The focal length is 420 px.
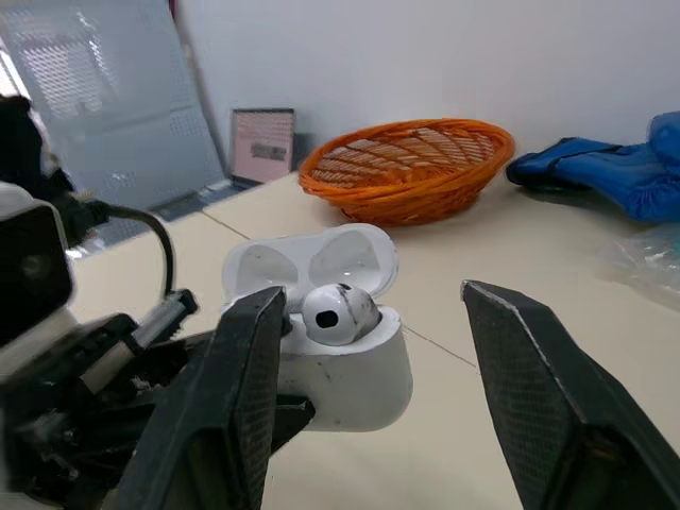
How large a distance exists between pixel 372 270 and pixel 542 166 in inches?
18.03

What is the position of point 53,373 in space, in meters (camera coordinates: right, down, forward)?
(-0.086, 0.034, 0.122)

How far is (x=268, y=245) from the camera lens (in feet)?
0.41

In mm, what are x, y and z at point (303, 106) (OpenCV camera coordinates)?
(-92, -355, 971)

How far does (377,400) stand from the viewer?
11.5 cm

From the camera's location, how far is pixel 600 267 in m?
0.39

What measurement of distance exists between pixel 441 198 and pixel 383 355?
401 mm

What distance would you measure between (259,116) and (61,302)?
986mm

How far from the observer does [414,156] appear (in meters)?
0.66

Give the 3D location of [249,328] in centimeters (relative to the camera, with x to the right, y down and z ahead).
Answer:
(-1.7, 1.3, 7.4)

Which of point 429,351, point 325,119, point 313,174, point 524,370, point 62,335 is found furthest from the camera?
point 325,119

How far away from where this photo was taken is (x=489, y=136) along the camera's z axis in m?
0.57

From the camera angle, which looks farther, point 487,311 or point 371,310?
point 371,310

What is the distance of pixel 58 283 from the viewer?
13.8 centimetres

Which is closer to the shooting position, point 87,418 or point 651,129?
point 87,418

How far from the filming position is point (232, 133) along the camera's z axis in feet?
3.79

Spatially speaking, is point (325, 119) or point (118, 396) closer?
point (118, 396)

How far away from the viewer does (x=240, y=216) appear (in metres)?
0.65

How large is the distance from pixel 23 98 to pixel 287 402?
15.8 cm

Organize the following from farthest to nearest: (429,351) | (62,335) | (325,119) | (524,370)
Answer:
(325,119) > (429,351) > (62,335) > (524,370)

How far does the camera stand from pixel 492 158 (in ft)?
1.58

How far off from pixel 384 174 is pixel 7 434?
0.60 m

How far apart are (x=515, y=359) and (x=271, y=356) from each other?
4.8 centimetres
